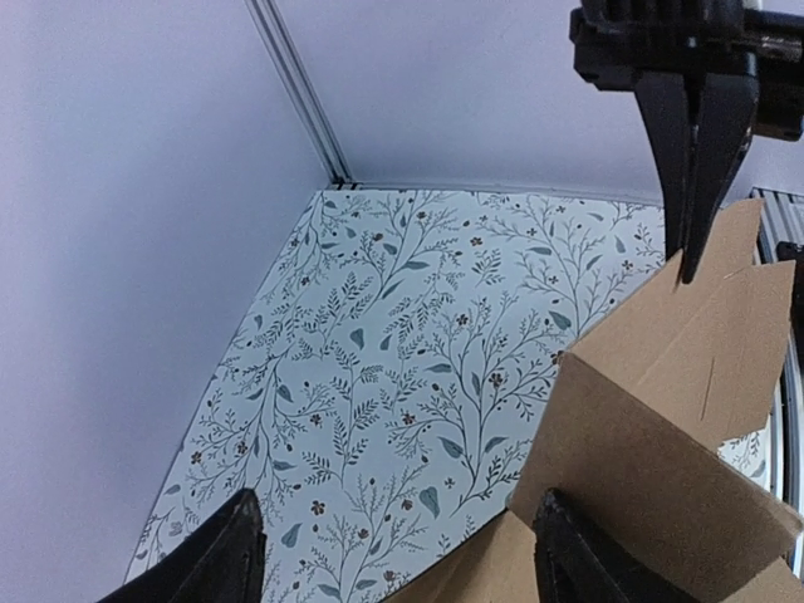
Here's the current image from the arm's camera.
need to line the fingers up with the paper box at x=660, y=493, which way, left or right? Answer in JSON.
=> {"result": "right"}
